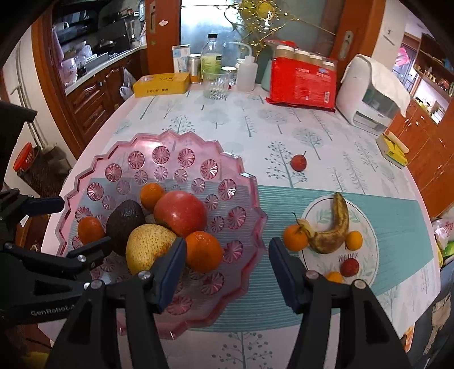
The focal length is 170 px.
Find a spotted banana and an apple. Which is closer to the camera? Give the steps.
Spotted banana: at (335, 227), depth ≈ 23.3 cm
Apple: at (180, 213), depth ≈ 18.6 cm
Comparison: 18.6 < 23.3
Closer: apple
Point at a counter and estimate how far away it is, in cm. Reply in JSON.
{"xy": [284, 128], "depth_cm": 40.6}
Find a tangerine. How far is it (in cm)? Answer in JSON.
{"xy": [295, 237], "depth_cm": 21.6}
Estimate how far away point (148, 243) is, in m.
0.145
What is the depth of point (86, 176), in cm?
20.1
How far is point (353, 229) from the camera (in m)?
0.264
